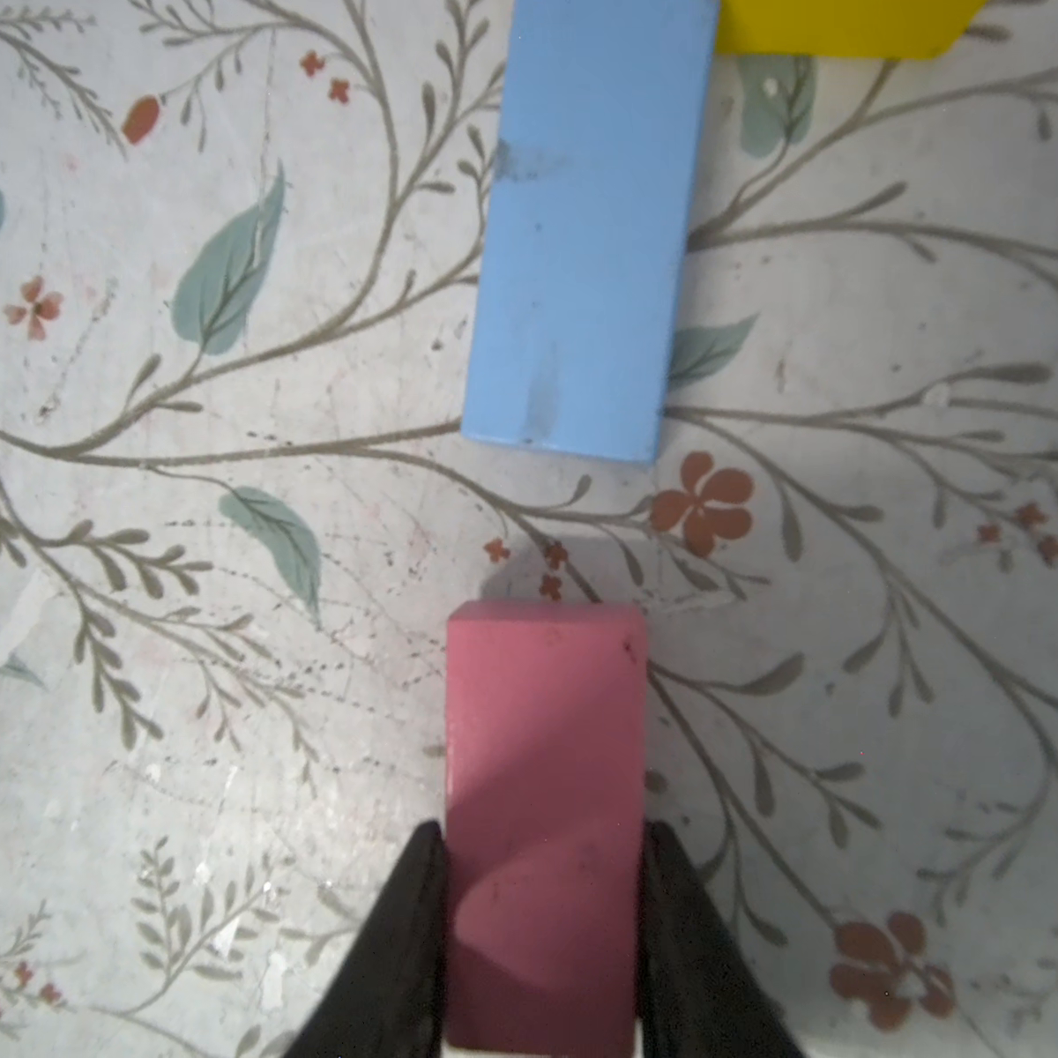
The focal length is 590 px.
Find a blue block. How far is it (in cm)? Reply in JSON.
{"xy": [582, 231], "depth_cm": 8.3}
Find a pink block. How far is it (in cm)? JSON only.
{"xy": [547, 716], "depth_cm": 8.5}
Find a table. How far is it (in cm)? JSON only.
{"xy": [97, 548], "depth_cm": 11.0}
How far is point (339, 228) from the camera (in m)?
0.103
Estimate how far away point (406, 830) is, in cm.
10.4
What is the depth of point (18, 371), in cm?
11.1
